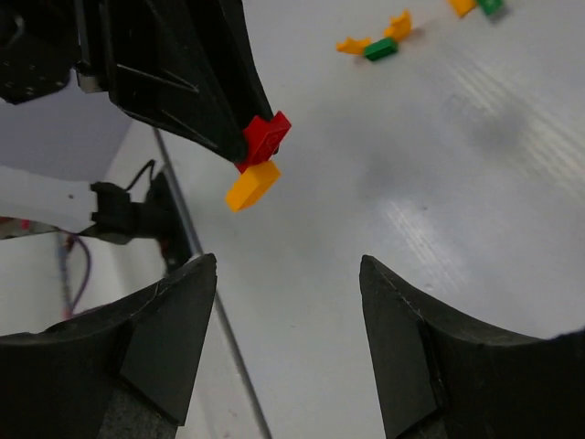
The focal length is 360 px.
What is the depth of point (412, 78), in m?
0.347
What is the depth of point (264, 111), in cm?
17.1
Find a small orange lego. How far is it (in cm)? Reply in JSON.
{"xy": [400, 25], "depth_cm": 33.6}
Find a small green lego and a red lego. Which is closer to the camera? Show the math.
Small green lego: at (385, 48), depth: about 35.5 cm
Red lego: at (262, 134), depth: about 15.7 cm
Compare the depths: 15.7 < 35.5
Answer: red lego
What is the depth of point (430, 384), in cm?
6.8
